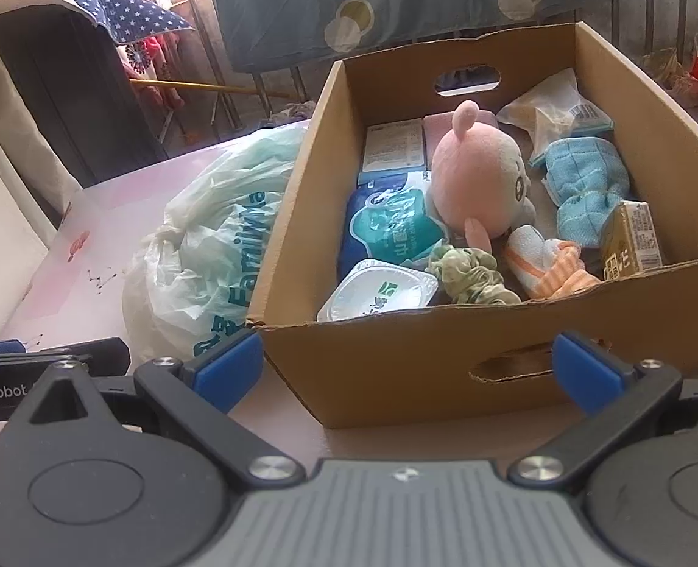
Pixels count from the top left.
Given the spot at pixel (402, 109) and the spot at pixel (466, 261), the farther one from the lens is the spot at pixel (402, 109).
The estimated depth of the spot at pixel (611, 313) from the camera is 0.189 m.
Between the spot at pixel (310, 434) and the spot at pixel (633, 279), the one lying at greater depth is the spot at pixel (310, 434).
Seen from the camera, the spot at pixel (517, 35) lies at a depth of 0.417 m.
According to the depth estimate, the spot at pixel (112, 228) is 0.607 m from the camera.
